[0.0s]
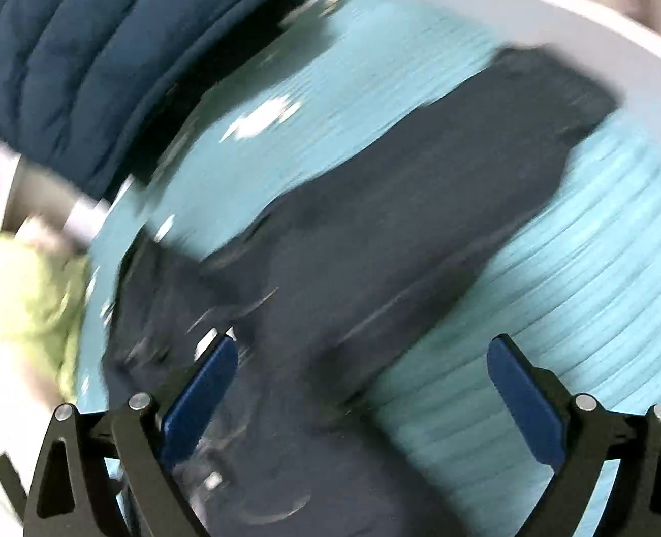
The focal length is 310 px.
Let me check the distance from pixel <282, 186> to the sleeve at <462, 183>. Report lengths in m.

0.217 m

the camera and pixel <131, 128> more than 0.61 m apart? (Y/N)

N

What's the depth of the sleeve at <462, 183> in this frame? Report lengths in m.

0.208 m

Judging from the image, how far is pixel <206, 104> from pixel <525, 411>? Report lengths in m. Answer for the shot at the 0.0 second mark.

0.762 m

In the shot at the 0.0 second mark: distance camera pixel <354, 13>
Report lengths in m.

0.425 m

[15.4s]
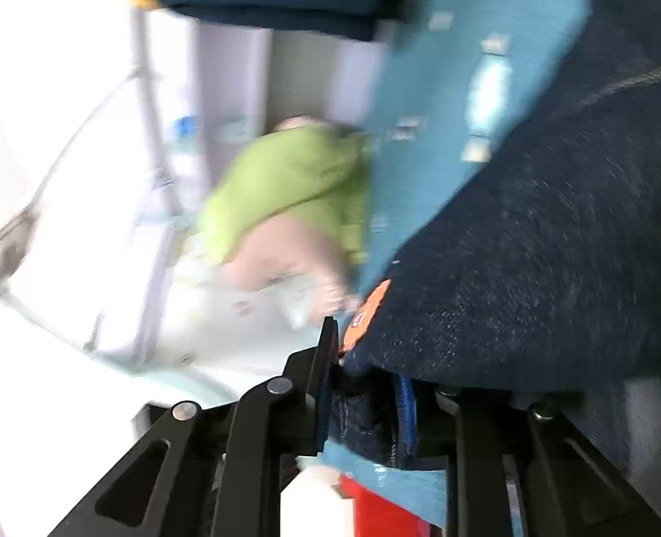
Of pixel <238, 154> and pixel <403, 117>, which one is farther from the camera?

Pixel <238, 154>

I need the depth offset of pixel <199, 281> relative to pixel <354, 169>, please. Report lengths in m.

0.688 m

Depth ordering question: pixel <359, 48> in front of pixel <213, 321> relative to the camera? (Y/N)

Y

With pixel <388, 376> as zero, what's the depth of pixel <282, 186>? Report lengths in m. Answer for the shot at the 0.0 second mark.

0.145 m

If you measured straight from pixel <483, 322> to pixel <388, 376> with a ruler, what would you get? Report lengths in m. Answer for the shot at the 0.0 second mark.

0.077 m

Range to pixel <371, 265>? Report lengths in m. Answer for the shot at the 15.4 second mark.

0.816 m

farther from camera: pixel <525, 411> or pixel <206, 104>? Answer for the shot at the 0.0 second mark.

Pixel <206, 104>

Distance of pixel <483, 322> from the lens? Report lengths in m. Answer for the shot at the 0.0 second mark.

0.189 m

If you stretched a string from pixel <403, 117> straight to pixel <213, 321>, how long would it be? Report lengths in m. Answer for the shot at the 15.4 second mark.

1.282 m

